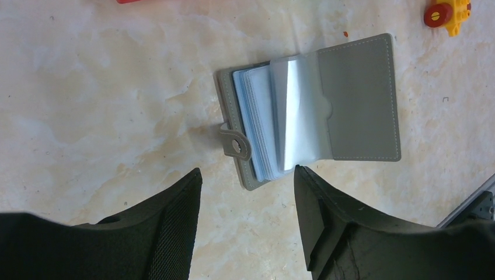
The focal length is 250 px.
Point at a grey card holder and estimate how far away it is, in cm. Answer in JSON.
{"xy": [337, 123], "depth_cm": 23.3}
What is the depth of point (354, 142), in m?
0.228
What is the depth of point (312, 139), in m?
0.228
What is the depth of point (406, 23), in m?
0.309
